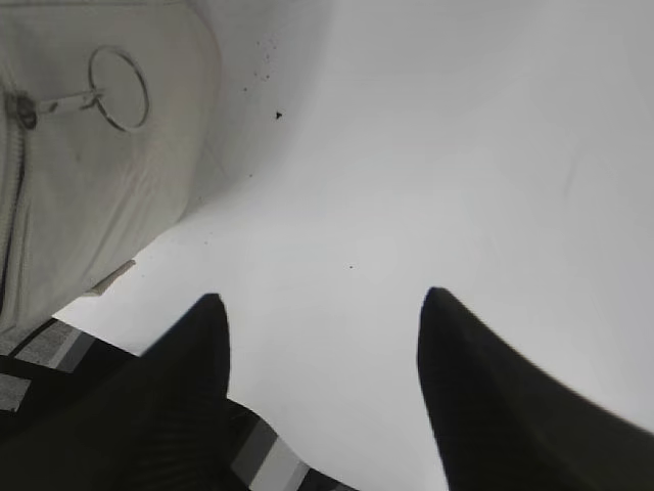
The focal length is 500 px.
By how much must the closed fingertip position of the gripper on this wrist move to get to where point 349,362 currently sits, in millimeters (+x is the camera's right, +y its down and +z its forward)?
(13, 52, 164)

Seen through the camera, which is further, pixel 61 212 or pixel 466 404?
pixel 61 212

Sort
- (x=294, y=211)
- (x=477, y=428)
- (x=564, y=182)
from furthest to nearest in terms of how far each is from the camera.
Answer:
(x=294, y=211) → (x=564, y=182) → (x=477, y=428)

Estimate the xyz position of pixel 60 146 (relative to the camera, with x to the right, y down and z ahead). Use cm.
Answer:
(-8.3, -2.5, 15.6)

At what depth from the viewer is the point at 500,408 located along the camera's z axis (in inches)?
2.88

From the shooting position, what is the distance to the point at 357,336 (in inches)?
10.92

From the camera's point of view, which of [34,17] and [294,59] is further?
[294,59]

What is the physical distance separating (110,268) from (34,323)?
0.127 feet

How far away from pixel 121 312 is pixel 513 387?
0.293 metres

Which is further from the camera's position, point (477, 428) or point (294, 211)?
point (294, 211)

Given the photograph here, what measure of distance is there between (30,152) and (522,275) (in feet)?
0.674

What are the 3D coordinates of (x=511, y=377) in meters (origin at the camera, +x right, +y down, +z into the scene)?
(0.029, 0.024, 0.081)

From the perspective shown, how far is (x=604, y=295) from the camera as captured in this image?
23.2 centimetres

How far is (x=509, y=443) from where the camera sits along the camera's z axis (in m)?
0.069

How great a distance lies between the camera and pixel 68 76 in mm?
156

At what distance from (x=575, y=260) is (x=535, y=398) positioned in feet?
0.574

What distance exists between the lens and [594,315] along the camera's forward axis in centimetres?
23.6

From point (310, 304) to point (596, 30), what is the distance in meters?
0.184

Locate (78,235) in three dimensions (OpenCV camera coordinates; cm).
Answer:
(-9.1, 0.3, 18.2)

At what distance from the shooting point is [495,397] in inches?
2.99

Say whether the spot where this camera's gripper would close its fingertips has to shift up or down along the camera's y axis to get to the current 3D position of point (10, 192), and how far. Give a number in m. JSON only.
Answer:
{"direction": "up", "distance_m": 0.035}

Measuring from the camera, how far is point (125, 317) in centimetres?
32.2

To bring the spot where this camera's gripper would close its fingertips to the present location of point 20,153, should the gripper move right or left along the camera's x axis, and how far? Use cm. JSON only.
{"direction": "left", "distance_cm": 8.6}

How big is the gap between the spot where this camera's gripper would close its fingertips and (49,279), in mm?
113

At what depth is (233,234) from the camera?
276 millimetres

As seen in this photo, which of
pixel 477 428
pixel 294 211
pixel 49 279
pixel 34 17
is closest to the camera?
pixel 477 428

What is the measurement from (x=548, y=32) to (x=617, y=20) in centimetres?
2.5
